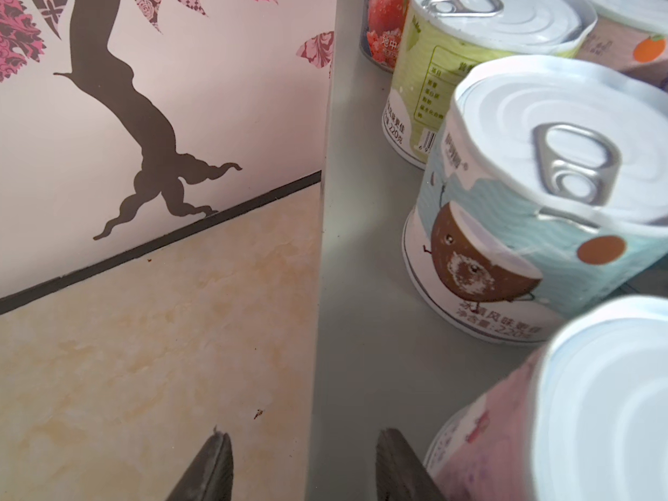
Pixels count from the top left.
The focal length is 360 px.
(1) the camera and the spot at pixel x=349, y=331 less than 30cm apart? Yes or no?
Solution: yes
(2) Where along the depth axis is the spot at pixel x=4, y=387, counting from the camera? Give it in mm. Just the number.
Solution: 421
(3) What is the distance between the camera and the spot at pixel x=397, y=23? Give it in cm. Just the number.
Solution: 21.7
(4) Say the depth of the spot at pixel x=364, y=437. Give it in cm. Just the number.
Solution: 11.6
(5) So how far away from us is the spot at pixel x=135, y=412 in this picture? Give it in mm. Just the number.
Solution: 423
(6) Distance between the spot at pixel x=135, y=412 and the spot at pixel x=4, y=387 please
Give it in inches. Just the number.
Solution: 6.9
